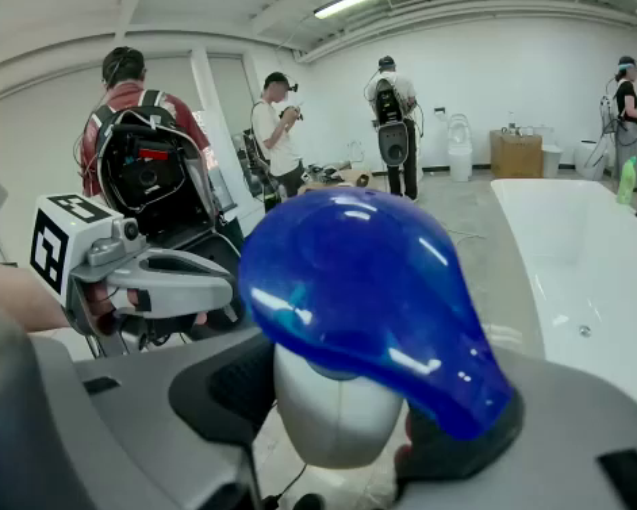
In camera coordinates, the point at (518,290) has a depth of 0.47 metres.
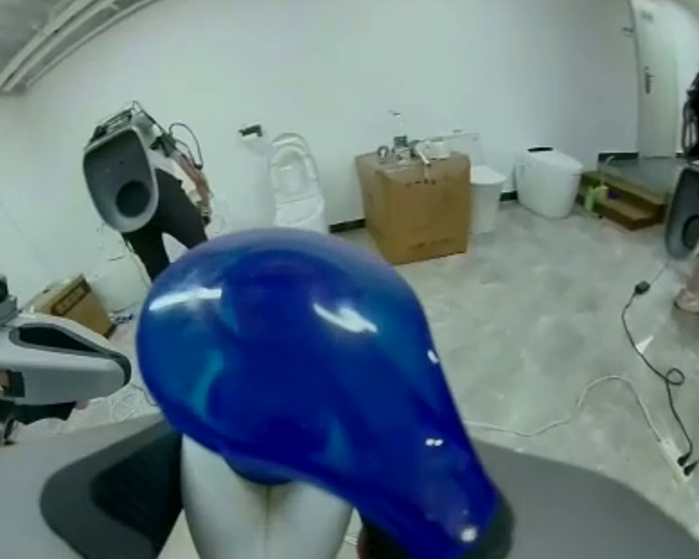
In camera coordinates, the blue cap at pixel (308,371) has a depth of 0.07 metres.
